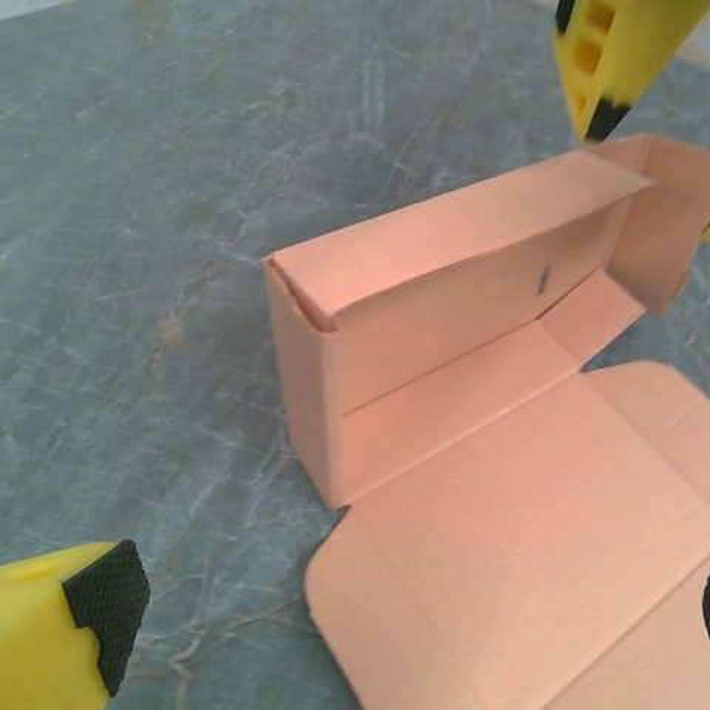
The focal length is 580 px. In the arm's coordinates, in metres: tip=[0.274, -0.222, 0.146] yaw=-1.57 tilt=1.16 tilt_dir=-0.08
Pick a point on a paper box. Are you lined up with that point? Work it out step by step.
Paper box: at (516, 561)
Where the gripper would land if lowered vertically: below the picture
Gap right in the picture: about 0.057 m
Gap up in the picture: about 0.054 m
Picture right, in the arm's axes = (cos(yaw), sin(yaw)) = (cos(-1.57), sin(-1.57)) = (0.001, -1.000)
Picture up, in the arm's axes = (-sin(yaw), cos(yaw)) = (1.000, 0.001)
Move = gap right * picture right + gap up * picture up = 0.057 * (0.001, -1.000) + 0.054 * (1.000, 0.001) = (0.054, -0.057) m
Target = tip + move = (0.274, -0.222) + (0.054, -0.057) = (0.328, -0.279) m
Length of the move = sqrt(0.054^2 + (-0.057)^2) = 0.079 m
Lined up (within 0.02 m)? 0.079 >= 0.02, so no
